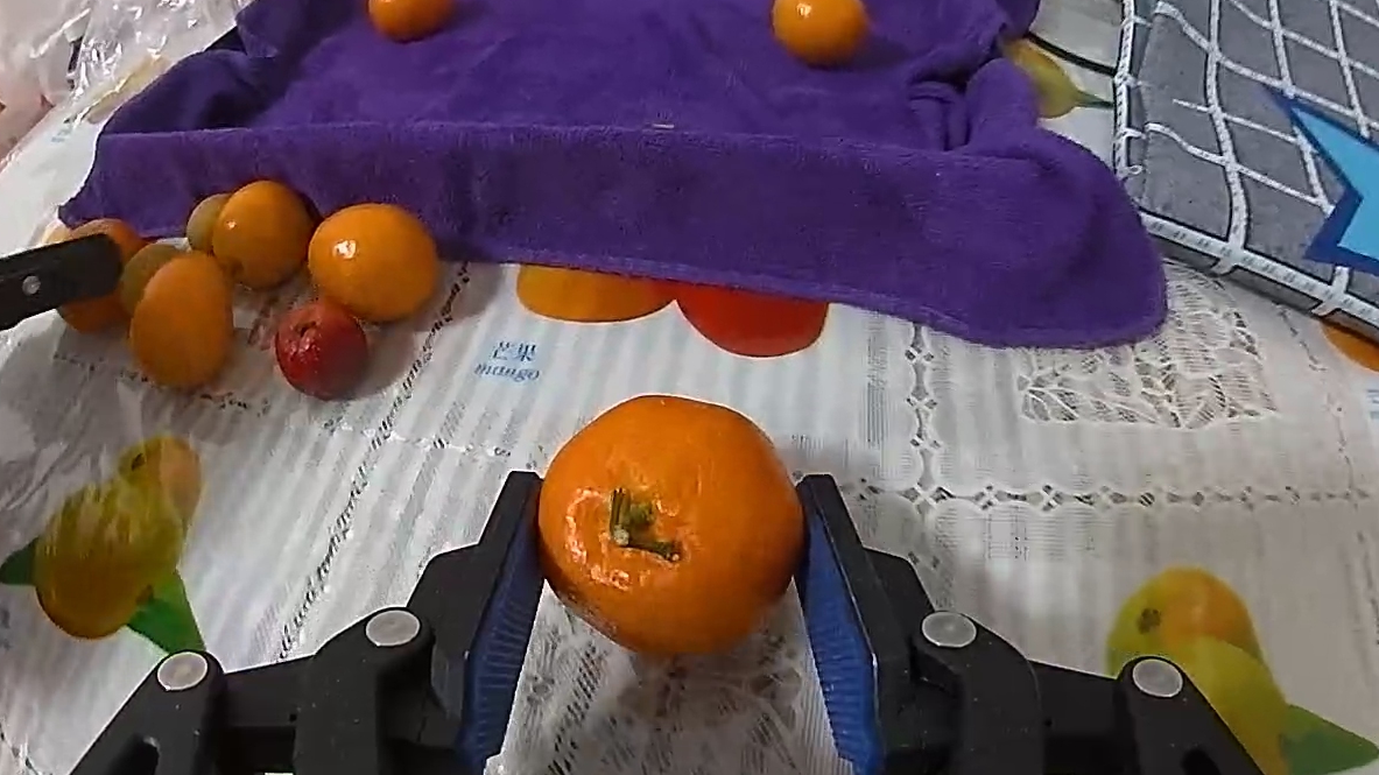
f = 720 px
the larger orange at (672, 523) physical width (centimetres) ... 4.0
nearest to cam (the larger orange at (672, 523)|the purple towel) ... larger orange
